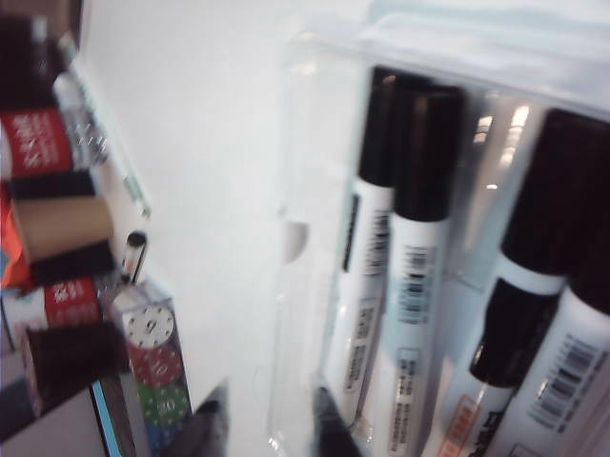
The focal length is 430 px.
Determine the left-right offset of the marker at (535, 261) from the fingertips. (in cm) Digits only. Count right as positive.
+6

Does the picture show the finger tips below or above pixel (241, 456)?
above

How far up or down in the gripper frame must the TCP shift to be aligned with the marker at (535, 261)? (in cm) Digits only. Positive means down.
-3

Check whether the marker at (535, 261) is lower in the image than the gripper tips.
no

